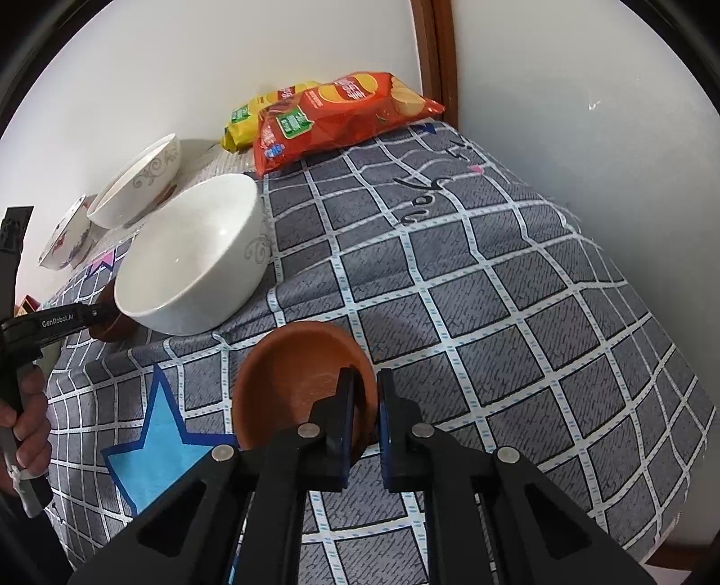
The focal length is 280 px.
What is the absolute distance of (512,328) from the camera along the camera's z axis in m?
0.13

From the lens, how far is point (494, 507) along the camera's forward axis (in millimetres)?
53

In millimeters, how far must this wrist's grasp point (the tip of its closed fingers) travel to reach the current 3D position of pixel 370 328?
34

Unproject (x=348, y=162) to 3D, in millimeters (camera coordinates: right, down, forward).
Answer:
(-17, -144, 251)

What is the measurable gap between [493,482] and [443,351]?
0.08 meters

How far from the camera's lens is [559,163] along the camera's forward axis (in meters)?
0.25

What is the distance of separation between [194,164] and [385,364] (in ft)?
1.48

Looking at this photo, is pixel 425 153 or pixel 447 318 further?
pixel 425 153

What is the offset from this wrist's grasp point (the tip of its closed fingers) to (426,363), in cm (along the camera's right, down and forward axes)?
(3.0, -0.8, 0.7)

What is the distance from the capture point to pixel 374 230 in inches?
7.10

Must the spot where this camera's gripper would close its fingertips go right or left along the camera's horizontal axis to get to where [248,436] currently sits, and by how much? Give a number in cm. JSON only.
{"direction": "left", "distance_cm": 5.1}

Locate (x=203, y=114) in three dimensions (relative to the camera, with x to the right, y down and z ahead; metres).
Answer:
(-0.285, -0.338, 0.339)

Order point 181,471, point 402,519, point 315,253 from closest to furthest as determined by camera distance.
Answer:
point 402,519 < point 181,471 < point 315,253

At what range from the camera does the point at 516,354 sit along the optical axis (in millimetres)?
127

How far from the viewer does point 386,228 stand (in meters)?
0.18

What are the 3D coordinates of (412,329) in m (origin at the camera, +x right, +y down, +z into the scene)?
(0.025, 0.012, 0.147)

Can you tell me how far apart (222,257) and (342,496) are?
0.420 feet

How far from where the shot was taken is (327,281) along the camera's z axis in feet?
0.53

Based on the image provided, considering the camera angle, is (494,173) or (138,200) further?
(138,200)

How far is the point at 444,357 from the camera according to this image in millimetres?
136

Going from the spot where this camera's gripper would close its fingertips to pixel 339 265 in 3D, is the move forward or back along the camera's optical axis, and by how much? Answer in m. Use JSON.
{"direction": "forward", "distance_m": 0.032}

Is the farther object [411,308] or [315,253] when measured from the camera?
[315,253]

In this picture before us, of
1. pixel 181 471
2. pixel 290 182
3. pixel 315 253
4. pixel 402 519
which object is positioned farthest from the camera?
pixel 290 182

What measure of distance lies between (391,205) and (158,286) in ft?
0.61

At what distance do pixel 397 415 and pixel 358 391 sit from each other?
26 millimetres

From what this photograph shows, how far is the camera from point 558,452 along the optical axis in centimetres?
9.5

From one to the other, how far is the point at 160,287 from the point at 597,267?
327mm
